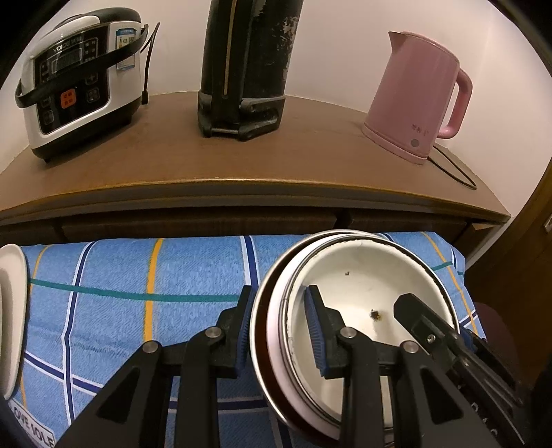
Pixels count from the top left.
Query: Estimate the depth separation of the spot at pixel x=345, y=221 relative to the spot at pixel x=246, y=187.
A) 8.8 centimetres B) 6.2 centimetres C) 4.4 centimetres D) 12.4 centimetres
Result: B
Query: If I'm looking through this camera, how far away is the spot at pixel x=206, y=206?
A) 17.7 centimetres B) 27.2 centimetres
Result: A
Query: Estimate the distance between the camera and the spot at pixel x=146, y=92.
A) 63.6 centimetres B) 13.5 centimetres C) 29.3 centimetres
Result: C
